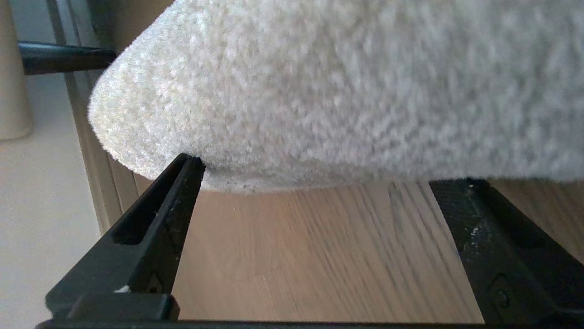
The camera is separated from the spot at (x=436, y=278) by 12.7 centimetres.
The depth of the spot at (x=216, y=202) is 30.5 centimetres.
Measured from the camera, the spot at (x=113, y=172) is 51.2 centimetres away.
Looking at the spot at (x=58, y=80) and the spot at (x=440, y=296), the one further back is the spot at (x=58, y=80).
The estimated depth of the spot at (x=394, y=196) from the camera is 13.8 centimetres.
